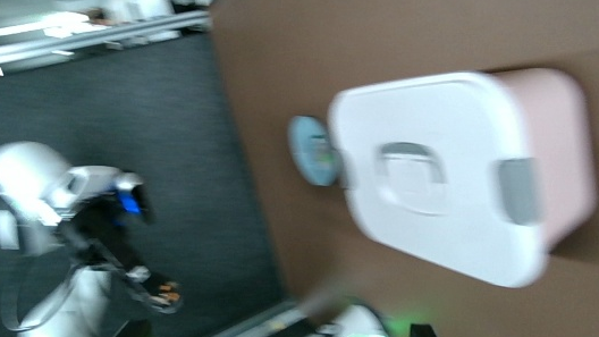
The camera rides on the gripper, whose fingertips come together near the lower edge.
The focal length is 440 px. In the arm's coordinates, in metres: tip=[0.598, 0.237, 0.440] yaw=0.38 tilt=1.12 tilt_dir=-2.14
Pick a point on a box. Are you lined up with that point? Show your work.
Box: pixel (457, 171)
Spot straight below the gripper: right of the picture
Offset right in the picture ≈ -0.156 m
Offset up in the picture ≈ -0.148 m
Picture right, in the arm's axes = (cos(yaw), sin(yaw)) = (cos(0.38), sin(0.38)) = (0.929, 0.371)
Picture up, in the arm's axes = (-sin(yaw), cos(yaw)) = (-0.371, 0.929)
Move = offset right · picture right + offset up · picture up = -0.156 · (0.929, 0.371) + (-0.148) · (-0.371, 0.929) = (-0.090, -0.195) m
Target = tip + move = (0.598, 0.237) + (-0.090, -0.195) = (0.508, 0.042) m
Distance to move = √((-0.090)² + (-0.195)²) = 0.215 m
Lined up (within 0.02 m)? 0.215 ≥ 0.02, so no
